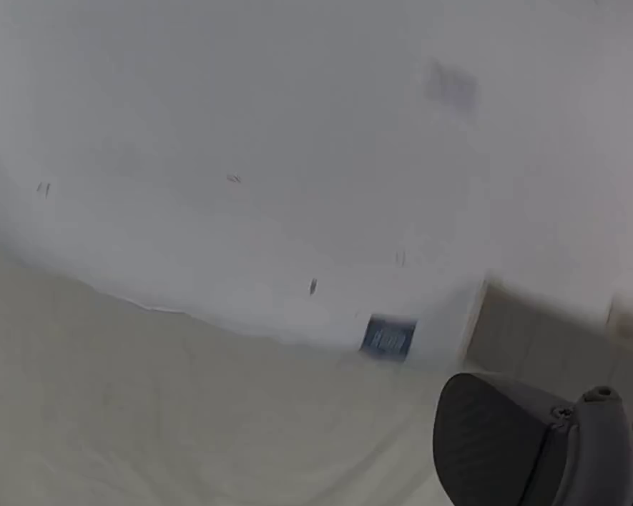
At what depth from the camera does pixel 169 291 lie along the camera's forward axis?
1278 mm

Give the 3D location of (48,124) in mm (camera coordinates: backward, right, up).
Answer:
(-1142, -923, 428)

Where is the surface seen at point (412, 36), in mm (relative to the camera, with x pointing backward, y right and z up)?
(-1316, 381, 752)

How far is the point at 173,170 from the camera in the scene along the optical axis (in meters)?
1.236

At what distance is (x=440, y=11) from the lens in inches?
52.11

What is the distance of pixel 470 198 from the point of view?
1415 millimetres

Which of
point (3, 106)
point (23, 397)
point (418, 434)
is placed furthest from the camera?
point (3, 106)

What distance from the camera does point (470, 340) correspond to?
4.466ft

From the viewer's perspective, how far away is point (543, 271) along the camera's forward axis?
1499 mm

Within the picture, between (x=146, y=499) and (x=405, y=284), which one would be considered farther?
(x=405, y=284)

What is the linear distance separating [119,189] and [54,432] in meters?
0.916

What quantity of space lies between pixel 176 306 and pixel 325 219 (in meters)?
0.567

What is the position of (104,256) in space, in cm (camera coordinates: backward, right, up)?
(-123.0, -69.7, -3.1)

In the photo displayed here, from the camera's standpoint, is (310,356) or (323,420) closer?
(323,420)

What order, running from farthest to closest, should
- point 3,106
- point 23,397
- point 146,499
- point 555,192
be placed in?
1. point 555,192
2. point 3,106
3. point 23,397
4. point 146,499

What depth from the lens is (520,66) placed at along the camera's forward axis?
1402 millimetres

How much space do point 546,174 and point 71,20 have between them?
6.254 ft

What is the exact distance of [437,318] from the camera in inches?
56.88

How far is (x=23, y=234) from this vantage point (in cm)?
117.3

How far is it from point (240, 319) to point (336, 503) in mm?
847

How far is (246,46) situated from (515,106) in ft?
3.416

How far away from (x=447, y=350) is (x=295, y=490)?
3.407 ft

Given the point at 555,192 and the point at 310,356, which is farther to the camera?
the point at 555,192
